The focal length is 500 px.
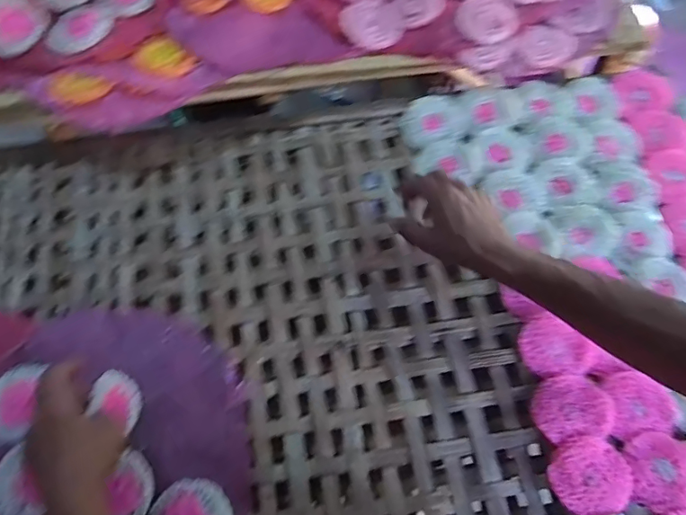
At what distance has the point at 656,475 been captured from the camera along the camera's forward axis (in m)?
0.51

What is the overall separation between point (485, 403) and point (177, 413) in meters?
0.34

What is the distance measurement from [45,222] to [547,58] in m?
0.70

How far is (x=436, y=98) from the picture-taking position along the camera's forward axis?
0.70m

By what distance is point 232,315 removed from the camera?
23.29 inches

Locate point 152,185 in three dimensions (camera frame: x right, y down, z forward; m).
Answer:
(-0.257, -0.096, 0.676)

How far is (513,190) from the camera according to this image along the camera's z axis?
0.64 meters

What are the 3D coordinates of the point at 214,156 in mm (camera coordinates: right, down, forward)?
(-176, -137, 689)

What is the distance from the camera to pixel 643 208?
62.1cm

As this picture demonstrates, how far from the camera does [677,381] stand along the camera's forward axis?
0.44 m

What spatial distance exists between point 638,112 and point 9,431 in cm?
86.5

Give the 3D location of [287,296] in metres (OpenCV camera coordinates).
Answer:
(-0.068, 0.047, 0.604)

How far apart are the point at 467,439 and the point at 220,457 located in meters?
0.27

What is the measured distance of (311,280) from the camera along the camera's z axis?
613 mm

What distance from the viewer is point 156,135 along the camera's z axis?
0.69 m

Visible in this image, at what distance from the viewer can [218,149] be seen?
2.273ft

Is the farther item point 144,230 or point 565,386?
point 144,230

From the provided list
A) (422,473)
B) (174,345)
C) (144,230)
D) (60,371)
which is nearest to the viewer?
(60,371)

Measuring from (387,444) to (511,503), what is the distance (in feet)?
0.46

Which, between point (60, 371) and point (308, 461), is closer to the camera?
point (60, 371)

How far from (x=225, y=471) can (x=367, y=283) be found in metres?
0.27

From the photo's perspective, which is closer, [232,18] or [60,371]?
[60,371]

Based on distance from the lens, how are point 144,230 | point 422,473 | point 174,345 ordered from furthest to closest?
1. point 144,230
2. point 174,345
3. point 422,473
